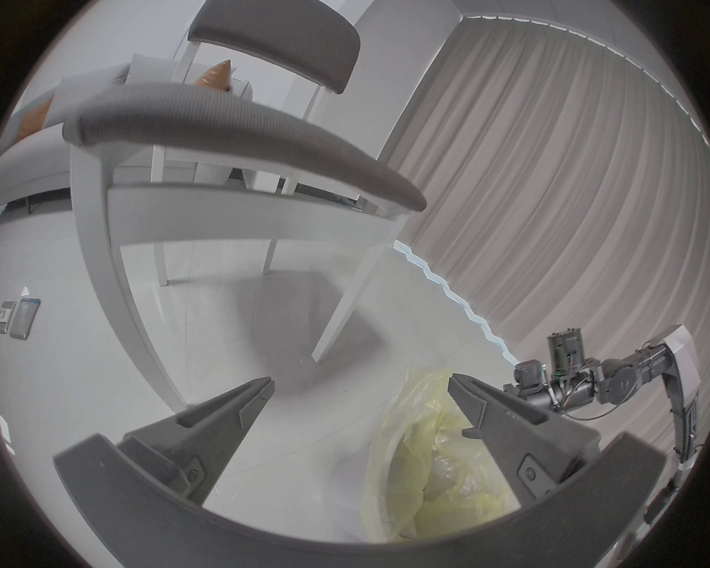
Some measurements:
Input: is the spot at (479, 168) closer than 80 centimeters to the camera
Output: no
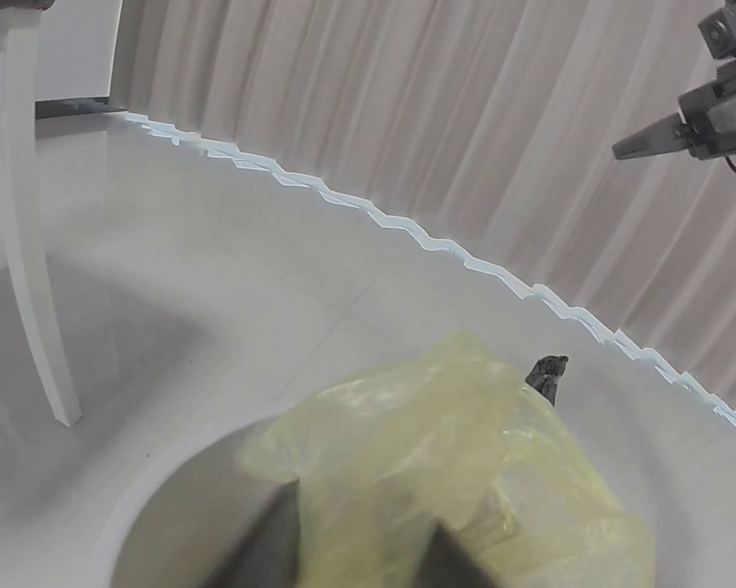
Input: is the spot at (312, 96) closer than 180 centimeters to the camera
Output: yes
